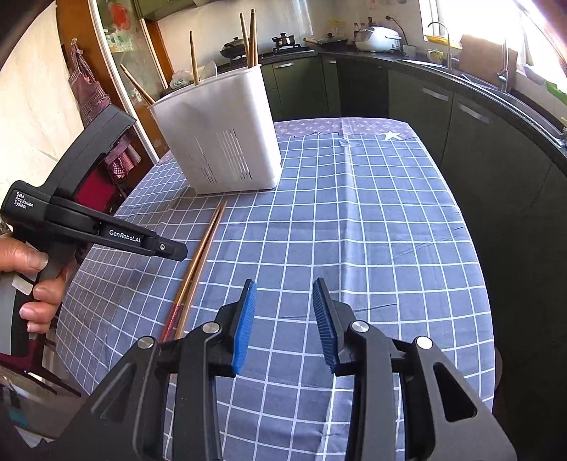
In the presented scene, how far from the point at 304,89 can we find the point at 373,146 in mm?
1574

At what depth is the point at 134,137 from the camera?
39.52 inches

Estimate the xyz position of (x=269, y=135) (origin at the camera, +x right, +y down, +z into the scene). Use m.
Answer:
(-0.015, -0.116, 0.240)

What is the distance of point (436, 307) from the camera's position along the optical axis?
0.478 ft

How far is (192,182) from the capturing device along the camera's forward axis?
0.980ft

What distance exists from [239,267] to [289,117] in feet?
5.903

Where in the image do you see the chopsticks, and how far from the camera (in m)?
(201,255), 0.236 m

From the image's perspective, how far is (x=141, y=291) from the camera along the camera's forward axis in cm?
22.0

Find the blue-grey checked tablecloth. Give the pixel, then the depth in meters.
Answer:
(372, 231), 0.212 meters

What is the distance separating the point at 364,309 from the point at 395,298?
1.15 inches

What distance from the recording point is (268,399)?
0.131 m

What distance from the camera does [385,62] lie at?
0.675 m

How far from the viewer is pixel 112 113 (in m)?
0.104

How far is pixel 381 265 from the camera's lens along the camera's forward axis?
0.608 ft

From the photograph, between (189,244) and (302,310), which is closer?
(302,310)

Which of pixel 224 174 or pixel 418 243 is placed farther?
pixel 224 174

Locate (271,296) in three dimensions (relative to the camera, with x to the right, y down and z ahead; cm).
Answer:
(-0.9, 5.6, 18.9)

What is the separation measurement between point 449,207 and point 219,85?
293 millimetres

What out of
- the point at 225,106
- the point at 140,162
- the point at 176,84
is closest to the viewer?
the point at 225,106
